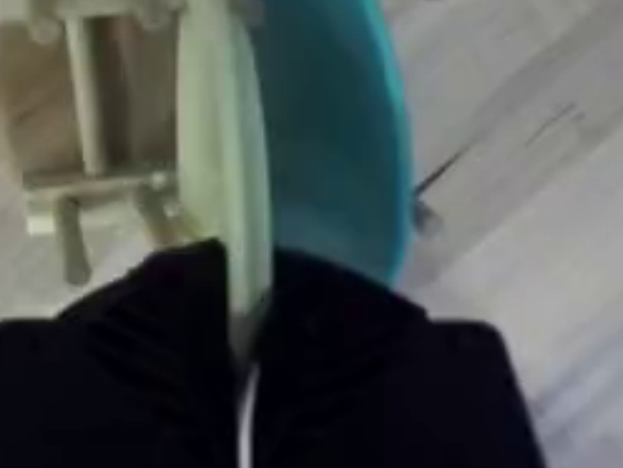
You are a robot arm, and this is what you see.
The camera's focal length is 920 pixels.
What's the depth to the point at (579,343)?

Around 386 millimeters.

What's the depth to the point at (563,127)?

Around 347 millimeters.

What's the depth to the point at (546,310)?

Around 375 millimeters.

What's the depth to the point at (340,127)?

Around 222 millimeters.

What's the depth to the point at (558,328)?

Around 380 millimeters.

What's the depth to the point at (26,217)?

Around 298 millimeters.

